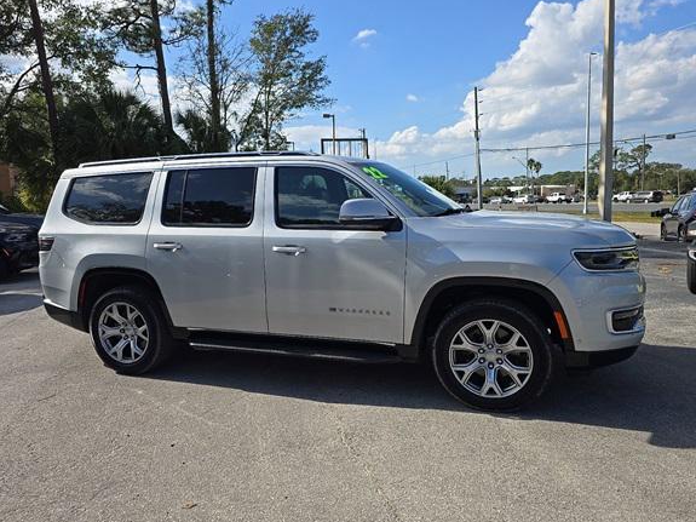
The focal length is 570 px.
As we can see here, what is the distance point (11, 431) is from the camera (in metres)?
4.03

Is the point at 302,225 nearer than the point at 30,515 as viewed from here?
No

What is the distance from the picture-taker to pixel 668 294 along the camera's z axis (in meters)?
8.48

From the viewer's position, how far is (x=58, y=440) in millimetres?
3861

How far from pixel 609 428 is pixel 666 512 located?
1029mm

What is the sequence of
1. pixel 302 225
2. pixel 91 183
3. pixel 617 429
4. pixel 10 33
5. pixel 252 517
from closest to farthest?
pixel 252 517, pixel 617 429, pixel 302 225, pixel 91 183, pixel 10 33

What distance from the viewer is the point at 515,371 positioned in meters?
4.06

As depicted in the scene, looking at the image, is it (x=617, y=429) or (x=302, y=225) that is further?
(x=302, y=225)

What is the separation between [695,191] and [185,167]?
16267mm

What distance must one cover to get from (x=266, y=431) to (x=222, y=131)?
23.7 meters

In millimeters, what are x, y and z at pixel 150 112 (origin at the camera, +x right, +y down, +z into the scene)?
(-8109, -6117, 23595)

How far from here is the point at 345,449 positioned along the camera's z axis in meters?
3.63

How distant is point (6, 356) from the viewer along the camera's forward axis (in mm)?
5965

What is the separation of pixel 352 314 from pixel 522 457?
62.7 inches

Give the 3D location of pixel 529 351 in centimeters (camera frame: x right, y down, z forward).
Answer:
(127, 64, 401)

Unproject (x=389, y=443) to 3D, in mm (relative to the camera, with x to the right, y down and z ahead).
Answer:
(267, 1184, 3698)

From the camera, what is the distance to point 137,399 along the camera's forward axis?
4630 mm

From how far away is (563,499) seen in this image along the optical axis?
2.98m

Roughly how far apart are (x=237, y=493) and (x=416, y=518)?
3.24 ft

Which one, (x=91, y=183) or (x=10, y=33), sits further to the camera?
(x=10, y=33)

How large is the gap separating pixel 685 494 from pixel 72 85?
29.1 meters

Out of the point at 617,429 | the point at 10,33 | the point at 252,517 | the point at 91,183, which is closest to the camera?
the point at 252,517

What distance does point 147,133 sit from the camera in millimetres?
23068
